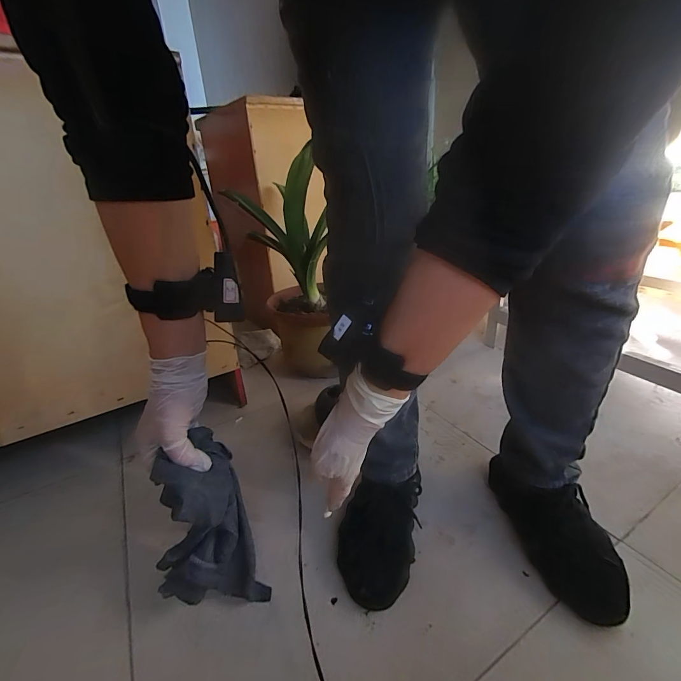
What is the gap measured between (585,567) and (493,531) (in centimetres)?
11.3

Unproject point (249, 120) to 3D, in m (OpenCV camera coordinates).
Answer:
(-0.229, -0.551, 0.911)

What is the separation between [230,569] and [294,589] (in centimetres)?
8.6

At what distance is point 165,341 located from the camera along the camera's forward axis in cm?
34.4

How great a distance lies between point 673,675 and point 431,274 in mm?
573

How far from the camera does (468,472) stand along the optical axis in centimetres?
62.5

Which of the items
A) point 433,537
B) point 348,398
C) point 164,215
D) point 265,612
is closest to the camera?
point 164,215

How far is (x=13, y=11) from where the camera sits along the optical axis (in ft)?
0.72

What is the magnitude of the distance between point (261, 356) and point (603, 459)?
818mm

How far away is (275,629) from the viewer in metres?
0.43

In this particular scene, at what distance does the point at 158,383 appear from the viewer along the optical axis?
0.35 meters

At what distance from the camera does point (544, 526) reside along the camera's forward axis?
1.568ft

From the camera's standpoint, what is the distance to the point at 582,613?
420 millimetres

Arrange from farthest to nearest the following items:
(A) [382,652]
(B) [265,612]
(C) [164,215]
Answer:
(B) [265,612], (A) [382,652], (C) [164,215]

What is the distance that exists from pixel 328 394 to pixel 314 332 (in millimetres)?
254

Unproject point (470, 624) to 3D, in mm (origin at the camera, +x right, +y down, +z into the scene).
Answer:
(152, 331, 423)

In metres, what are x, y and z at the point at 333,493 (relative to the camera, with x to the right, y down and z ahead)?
(-0.009, 0.181, 0.429)

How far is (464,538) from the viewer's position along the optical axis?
0.52m

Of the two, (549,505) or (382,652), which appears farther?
(549,505)

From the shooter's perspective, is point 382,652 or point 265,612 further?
point 265,612

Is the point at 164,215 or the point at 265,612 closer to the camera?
the point at 164,215

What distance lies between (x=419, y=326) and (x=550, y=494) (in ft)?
1.19

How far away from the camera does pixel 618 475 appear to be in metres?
0.61
